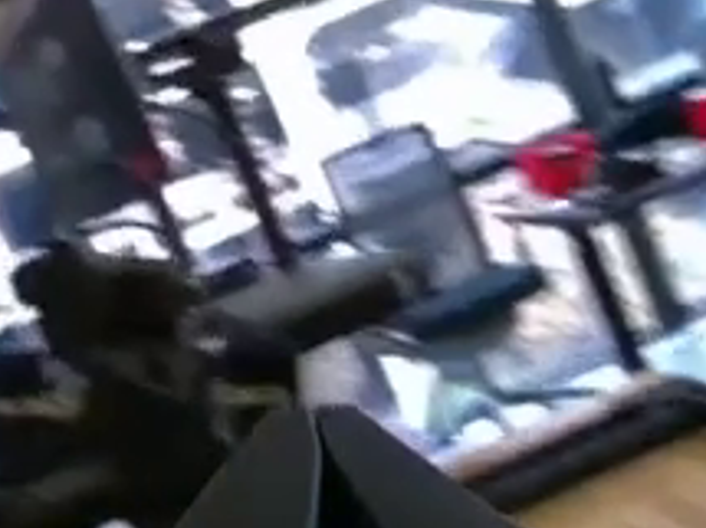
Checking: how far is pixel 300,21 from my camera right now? Pixel 300,21 sits about 3712 mm away.
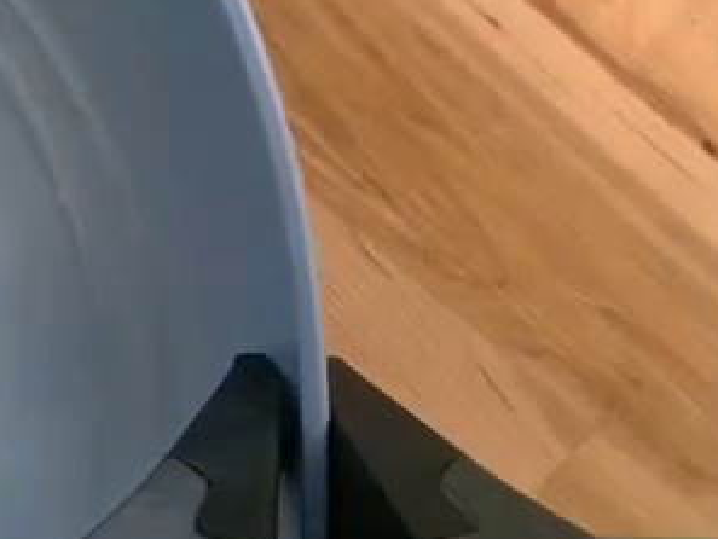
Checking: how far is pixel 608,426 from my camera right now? Pixel 608,426 sits about 139 mm away.
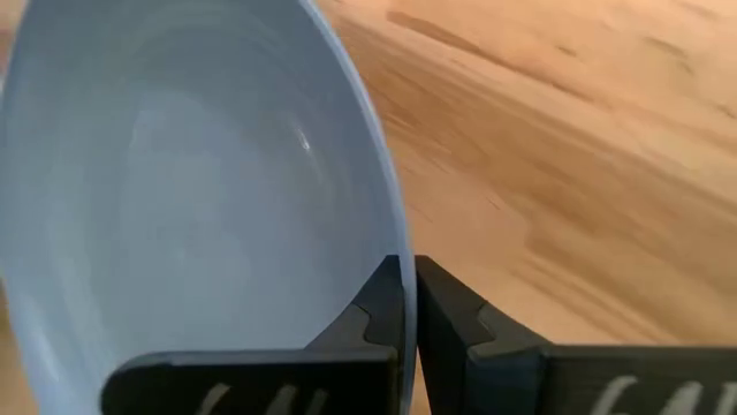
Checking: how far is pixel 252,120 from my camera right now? Pixel 252,120 sits about 135 mm away.
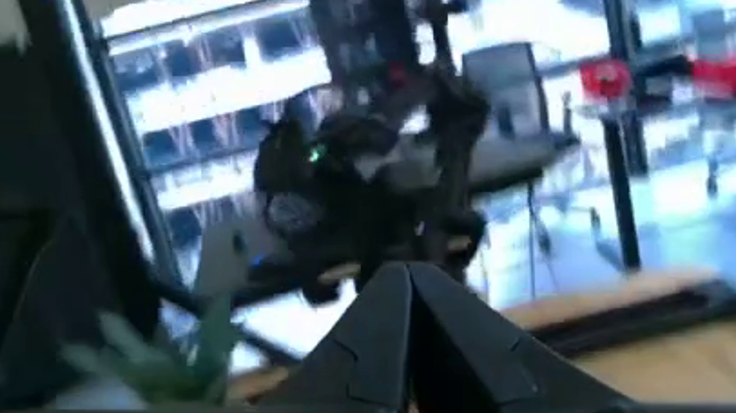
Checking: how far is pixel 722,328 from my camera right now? Pixel 722,328 sits about 753 mm away.
